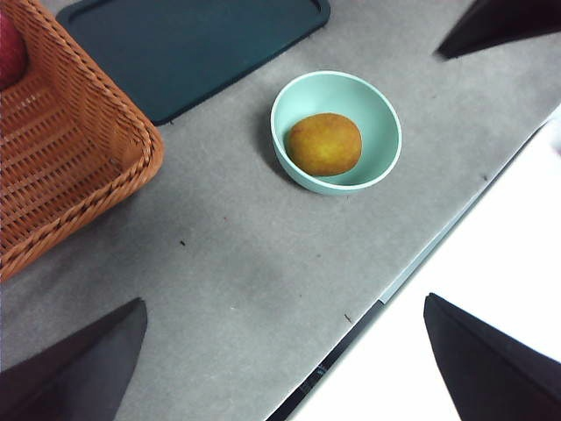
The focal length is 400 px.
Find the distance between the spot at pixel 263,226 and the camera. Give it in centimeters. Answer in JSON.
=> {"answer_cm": 36.4}
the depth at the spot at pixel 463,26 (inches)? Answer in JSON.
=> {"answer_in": 6.2}
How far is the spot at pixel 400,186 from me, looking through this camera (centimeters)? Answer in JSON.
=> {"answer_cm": 40.6}
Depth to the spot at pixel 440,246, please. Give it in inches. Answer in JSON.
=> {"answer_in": 15.5}
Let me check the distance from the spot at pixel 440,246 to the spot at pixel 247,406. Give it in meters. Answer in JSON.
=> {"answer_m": 0.231}
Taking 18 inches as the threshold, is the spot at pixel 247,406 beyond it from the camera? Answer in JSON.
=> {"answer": false}
